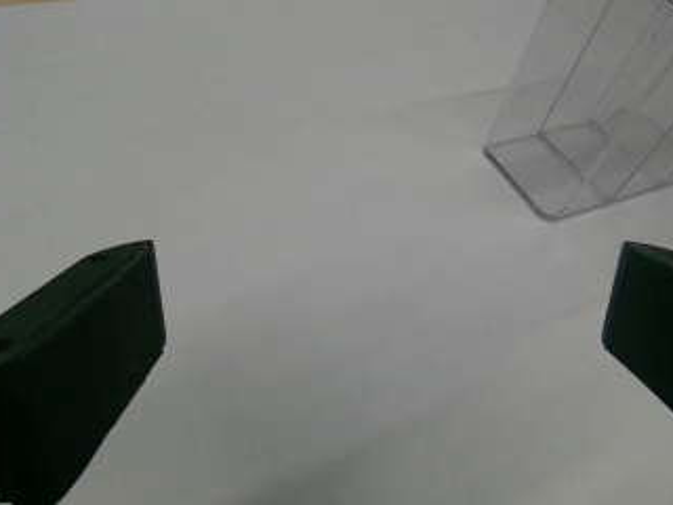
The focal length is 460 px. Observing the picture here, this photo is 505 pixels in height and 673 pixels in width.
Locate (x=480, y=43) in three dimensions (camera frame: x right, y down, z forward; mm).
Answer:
(103, -149, 319)

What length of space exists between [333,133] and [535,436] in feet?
0.558

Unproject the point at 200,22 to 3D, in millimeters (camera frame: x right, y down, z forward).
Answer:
(-88, -149, 296)

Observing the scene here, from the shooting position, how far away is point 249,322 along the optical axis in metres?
0.172

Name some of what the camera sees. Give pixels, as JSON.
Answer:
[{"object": "clear box", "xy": [621, 104]}]

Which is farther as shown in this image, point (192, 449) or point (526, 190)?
point (526, 190)

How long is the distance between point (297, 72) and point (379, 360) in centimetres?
18.6

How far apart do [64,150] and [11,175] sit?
0.95 inches

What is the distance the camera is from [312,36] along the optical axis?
0.301 metres

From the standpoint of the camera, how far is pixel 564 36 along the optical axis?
0.608 feet

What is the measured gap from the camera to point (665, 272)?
69 mm

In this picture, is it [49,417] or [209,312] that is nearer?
[49,417]

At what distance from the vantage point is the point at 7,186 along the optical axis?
0.199 m

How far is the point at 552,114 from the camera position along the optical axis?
0.679ft

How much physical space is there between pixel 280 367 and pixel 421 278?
70 millimetres

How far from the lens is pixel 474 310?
18.6 cm

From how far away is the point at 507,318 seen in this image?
18.5 cm

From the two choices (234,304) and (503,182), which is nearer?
(234,304)
